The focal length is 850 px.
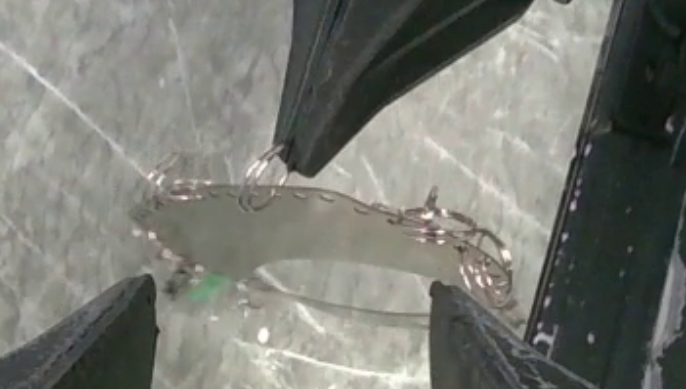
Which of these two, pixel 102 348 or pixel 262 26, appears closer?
pixel 102 348

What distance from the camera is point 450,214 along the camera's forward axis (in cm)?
48.8

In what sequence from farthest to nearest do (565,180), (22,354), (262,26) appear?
(262,26) → (565,180) → (22,354)

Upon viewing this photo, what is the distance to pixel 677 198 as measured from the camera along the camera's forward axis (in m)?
0.49

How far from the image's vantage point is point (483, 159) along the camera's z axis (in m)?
0.50

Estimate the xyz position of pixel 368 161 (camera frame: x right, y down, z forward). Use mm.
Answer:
(15, -20, 501)

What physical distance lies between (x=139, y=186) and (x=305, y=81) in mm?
300

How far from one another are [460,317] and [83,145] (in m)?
0.42

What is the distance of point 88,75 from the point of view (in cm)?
52.1

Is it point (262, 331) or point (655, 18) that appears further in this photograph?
point (655, 18)

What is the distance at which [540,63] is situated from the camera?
0.53 meters

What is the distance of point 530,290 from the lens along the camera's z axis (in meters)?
0.47

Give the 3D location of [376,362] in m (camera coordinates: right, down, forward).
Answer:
(0.018, 0.090, 0.453)

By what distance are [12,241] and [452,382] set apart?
16.23 inches

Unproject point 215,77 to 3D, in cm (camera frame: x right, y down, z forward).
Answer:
(-7.9, -7.3, 52.2)

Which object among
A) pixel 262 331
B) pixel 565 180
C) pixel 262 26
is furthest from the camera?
pixel 262 26

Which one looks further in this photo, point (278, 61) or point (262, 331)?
point (278, 61)

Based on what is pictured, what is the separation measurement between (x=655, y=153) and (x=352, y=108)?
33.8 centimetres

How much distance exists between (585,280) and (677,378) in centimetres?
6.9

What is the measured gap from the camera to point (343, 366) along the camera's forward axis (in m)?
0.45

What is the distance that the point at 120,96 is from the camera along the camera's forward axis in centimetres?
51.5

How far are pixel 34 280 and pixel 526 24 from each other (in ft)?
1.11

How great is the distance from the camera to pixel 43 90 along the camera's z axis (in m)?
0.52
